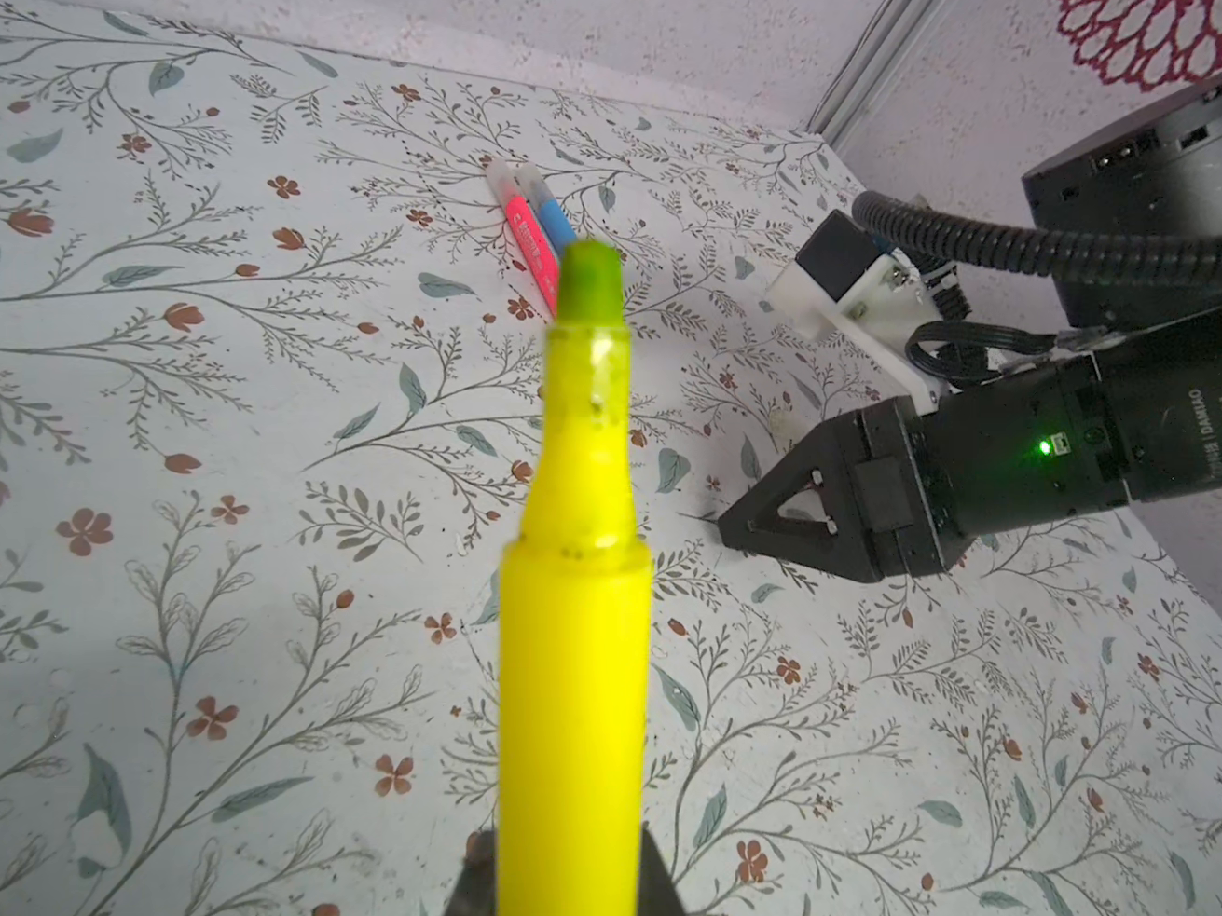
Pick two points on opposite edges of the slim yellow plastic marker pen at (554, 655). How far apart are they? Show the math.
Actual span ≈ 1.4 cm
Edges: (501, 654), (647, 659)
Span in the image = √((647 - 501)² + (659 - 654)²) = 146 px
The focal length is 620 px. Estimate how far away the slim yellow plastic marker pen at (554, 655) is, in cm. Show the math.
Depth = focal length × actual span / span in the image = 620 × 1.4 / 146 = 5.9 cm
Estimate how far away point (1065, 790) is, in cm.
34.1
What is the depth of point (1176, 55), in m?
0.502
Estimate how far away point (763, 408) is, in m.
0.410
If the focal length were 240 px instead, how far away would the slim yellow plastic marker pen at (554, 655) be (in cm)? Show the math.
Depth = focal length × actual span / span in the image = 240 × 1.4 / 146 = 2.3 cm
